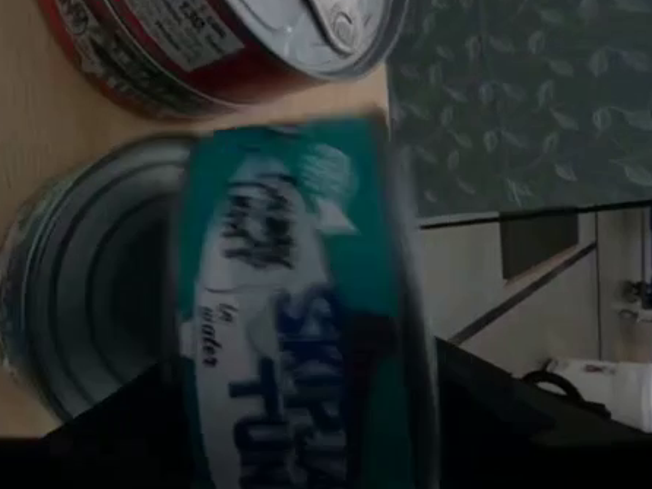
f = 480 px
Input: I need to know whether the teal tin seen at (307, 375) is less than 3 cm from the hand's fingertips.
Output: Nope.
